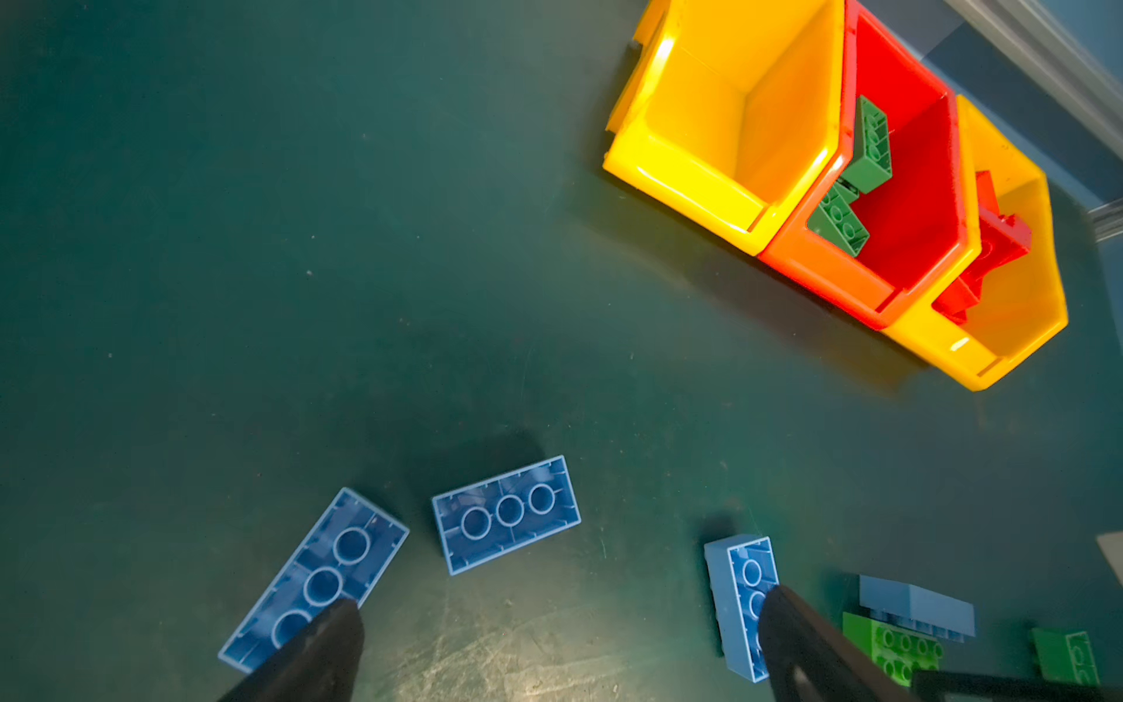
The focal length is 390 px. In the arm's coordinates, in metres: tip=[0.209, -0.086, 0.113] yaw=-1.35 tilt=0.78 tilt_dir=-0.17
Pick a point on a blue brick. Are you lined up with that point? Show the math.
Blue brick: pixel (739, 557)
Going straight down, the gripper lands at: (480, 552)
Error right in the picture ≈ 0.148 m
Error up in the picture ≈ -0.011 m
Picture right, in the arm's axes = (cos(yaw), sin(yaw)) = (cos(-1.35), sin(-1.35)) = (0.219, -0.976)
Picture up, in the arm's axes = (-sin(yaw), cos(yaw)) = (0.976, 0.219)
Move = error right · picture right + error up · picture up = 0.148 · (0.219, -0.976) + (-0.011) · (0.976, 0.219) = (0.022, -0.147) m
Goal = tip + move = (0.209, -0.086) + (0.022, -0.147) = (0.231, -0.233) m
Length of the move = √(0.022² + (-0.147)²) = 0.149 m
Lined up (within 0.02 m)? 0.149 ≥ 0.02, so no
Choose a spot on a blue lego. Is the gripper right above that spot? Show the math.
Blue lego: pixel (505, 513)
Going straight down, the gripper lands at: (480, 552)
Error right in the picture ≈ 0.012 m
Error up in the picture ≈ 0.015 m
Picture right, in the arm's axes = (cos(yaw), sin(yaw)) = (cos(-1.35), sin(-1.35)) = (0.219, -0.976)
Picture up, in the arm's axes = (-sin(yaw), cos(yaw)) = (0.976, 0.219)
Move = error right · picture right + error up · picture up = 0.012 · (0.219, -0.976) + 0.015 · (0.976, 0.219) = (0.017, -0.008) m
Goal = tip + move = (0.209, -0.086) + (0.017, -0.008) = (0.226, -0.094) m
Length of the move = √(0.017² + (-0.008)²) = 0.019 m
Lined up (within 0.02 m)? 0.019 < 0.02, so yes
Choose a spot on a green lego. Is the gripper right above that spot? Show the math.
Green lego: pixel (902, 651)
Going straight down, the gripper lands at: (480, 552)
Error right in the picture ≈ 0.267 m
Error up in the picture ≈ -0.069 m
Picture right, in the arm's axes = (cos(yaw), sin(yaw)) = (cos(-1.35), sin(-1.35)) = (0.219, -0.976)
Picture up, in the arm's axes = (-sin(yaw), cos(yaw)) = (0.976, 0.219)
Move = error right · picture right + error up · picture up = 0.267 · (0.219, -0.976) + (-0.069) · (0.976, 0.219) = (-0.009, -0.276) m
Goal = tip + move = (0.209, -0.086) + (-0.009, -0.276) = (0.200, -0.362) m
Length of the move = √((-0.009)² + (-0.276)²) = 0.276 m
Lined up (within 0.02 m)? 0.276 ≥ 0.02, so no
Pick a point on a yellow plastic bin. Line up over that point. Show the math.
Yellow plastic bin: pixel (727, 113)
Going straight down, the gripper lands at: (480, 552)
Error right in the picture ≈ 0.191 m
Error up in the picture ≈ 0.300 m
Picture right, in the arm's axes = (cos(yaw), sin(yaw)) = (cos(-1.35), sin(-1.35)) = (0.219, -0.976)
Picture up, in the arm's axes = (-sin(yaw), cos(yaw)) = (0.976, 0.219)
Move = error right · picture right + error up · picture up = 0.191 · (0.219, -0.976) + 0.300 · (0.976, 0.219) = (0.335, -0.121) m
Goal = tip + move = (0.209, -0.086) + (0.335, -0.121) = (0.544, -0.207) m
Length of the move = √(0.335² + (-0.121)²) = 0.356 m
Lined up before the move (within 0.02 m)? 0.356 ≥ 0.02, so no
